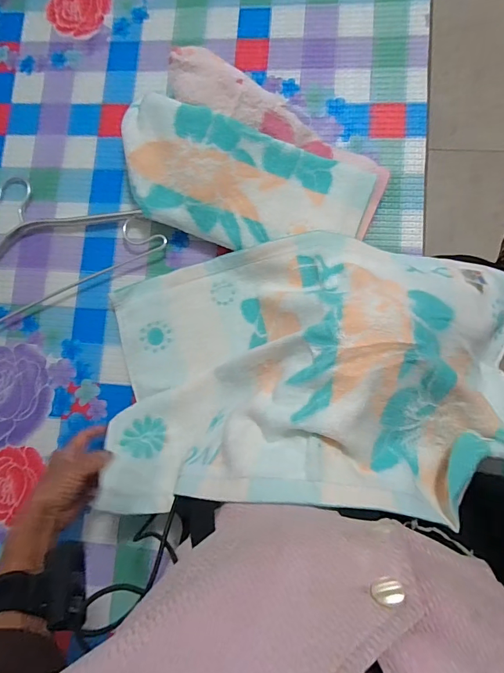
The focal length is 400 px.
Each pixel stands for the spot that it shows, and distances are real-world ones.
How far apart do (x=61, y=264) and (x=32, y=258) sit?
45mm

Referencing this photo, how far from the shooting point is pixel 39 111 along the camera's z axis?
2.125 feet

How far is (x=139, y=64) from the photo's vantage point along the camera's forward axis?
640 millimetres

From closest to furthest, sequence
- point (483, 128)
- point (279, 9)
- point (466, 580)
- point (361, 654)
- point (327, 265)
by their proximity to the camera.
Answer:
point (361, 654) → point (466, 580) → point (327, 265) → point (279, 9) → point (483, 128)

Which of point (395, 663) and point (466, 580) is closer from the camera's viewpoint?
point (395, 663)

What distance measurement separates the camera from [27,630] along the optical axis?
1.153 ft

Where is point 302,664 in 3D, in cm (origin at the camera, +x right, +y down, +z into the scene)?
(2.3, 15.0, 18.5)

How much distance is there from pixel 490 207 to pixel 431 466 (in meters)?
0.842

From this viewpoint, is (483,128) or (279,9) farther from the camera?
(483,128)

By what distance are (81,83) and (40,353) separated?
0.436 m

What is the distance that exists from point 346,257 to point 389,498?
290mm

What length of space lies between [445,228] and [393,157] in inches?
25.72

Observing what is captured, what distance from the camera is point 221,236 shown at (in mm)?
558

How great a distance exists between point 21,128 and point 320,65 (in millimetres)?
480

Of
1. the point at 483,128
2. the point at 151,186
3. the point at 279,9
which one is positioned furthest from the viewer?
the point at 483,128

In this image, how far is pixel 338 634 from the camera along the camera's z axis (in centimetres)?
19.7

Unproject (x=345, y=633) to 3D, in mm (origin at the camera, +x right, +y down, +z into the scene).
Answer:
(46, 145, 198)

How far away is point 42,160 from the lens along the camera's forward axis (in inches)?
25.11

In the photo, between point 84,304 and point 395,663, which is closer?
point 395,663

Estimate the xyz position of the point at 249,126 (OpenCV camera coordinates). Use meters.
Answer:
(-0.003, -0.280, 0.539)

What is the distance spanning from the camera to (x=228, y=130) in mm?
534

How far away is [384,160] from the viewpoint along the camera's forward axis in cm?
57.8

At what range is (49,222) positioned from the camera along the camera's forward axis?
2.050 ft
